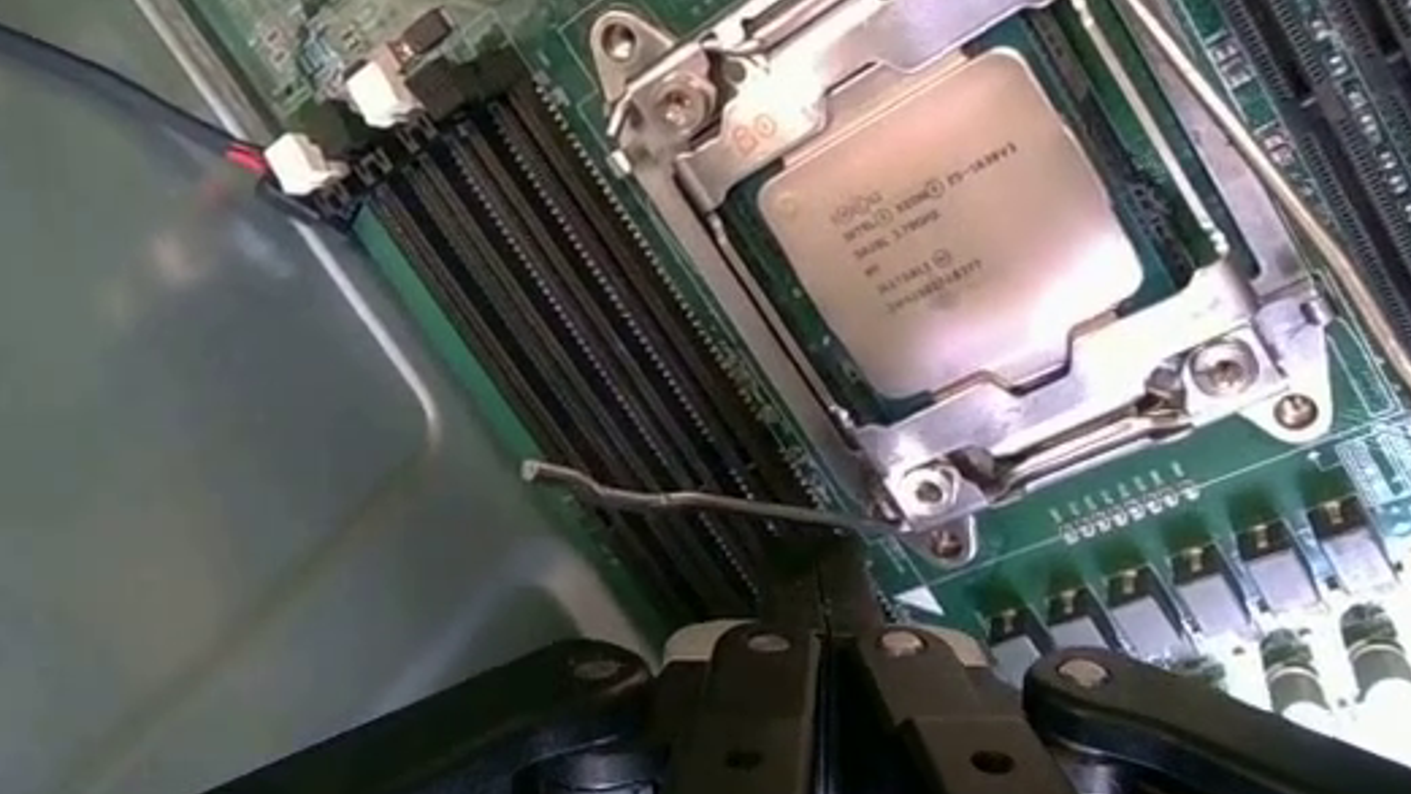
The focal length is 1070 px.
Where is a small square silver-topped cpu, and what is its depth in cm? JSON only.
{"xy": [951, 237], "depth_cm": 14.7}
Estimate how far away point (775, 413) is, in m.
0.18
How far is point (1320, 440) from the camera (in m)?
0.15
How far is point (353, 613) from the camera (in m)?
0.16
